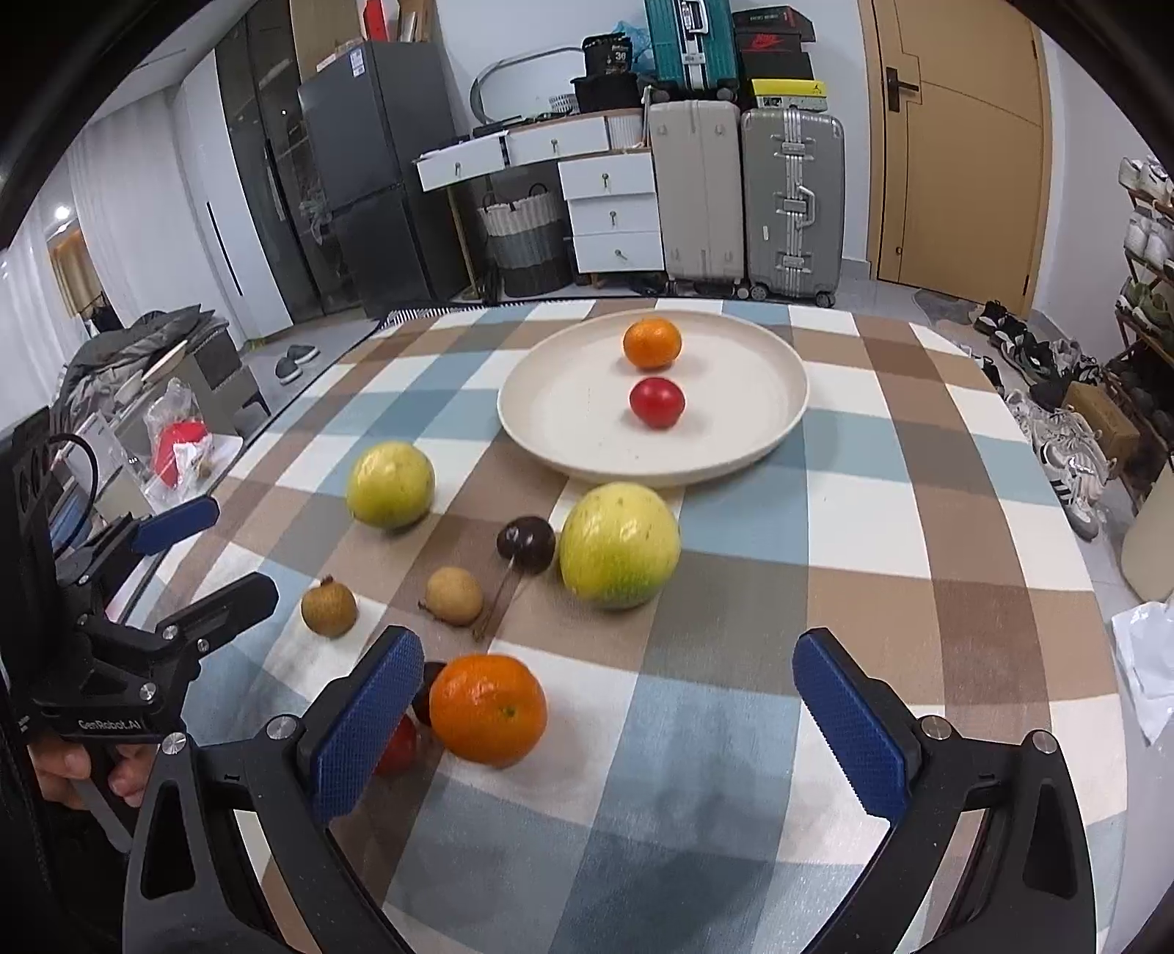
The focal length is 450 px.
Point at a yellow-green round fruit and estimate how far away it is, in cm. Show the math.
Location: (621, 538)
Edges: (597, 605), (642, 487)
Apparent size = √((642 − 597)² + (605 − 487)²) = 126 px
True size ≈ 4.9 cm
Distance from the camera = focal length × true size ÷ apparent size = 450 × 4.9 ÷ 126 = 17.5 cm
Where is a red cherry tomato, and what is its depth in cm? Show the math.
Location: (658, 402)
Edges: (638, 382), (677, 421)
Apparent size = √((677 − 638)² + (421 − 382)²) = 55 px
True size ≈ 3.2 cm
Distance from the camera = focal length × true size ÷ apparent size = 450 × 3.2 ÷ 55 = 26.2 cm
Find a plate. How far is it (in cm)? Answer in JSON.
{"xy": [743, 382], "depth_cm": 29.1}
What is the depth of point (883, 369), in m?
0.297
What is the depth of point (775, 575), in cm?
19.2
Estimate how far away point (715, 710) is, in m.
0.155
